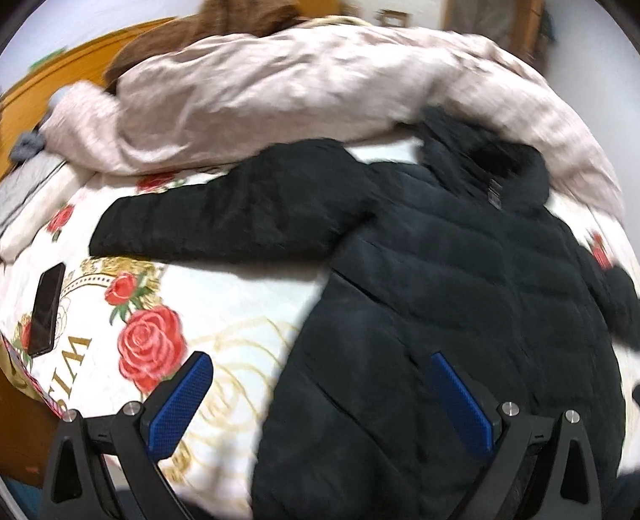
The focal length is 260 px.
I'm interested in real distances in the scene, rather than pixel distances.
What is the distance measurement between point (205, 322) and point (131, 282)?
12.9 centimetres

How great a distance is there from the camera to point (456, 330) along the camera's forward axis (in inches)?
8.54

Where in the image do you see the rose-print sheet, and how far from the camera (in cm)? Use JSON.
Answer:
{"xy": [155, 346], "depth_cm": 22.0}

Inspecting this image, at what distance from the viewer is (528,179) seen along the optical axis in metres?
0.343

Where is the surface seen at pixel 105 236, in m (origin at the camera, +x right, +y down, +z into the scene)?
(-0.320, -0.042, 0.290)

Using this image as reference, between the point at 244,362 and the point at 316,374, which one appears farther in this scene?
the point at 244,362

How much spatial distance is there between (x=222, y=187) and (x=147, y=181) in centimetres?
23.0

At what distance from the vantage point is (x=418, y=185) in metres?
0.342

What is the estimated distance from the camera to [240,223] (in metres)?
0.278

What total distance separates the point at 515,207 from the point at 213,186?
1.543ft

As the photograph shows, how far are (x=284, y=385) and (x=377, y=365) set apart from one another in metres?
0.074

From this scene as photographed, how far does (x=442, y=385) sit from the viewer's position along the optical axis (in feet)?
0.302

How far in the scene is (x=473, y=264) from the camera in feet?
0.884

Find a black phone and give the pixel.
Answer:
(47, 310)

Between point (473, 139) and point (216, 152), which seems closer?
point (216, 152)

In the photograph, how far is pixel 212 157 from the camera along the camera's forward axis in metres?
0.399

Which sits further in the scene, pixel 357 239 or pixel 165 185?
pixel 165 185

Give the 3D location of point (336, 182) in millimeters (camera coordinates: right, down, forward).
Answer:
(18, -87, 284)

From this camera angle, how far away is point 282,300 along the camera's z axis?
0.876ft
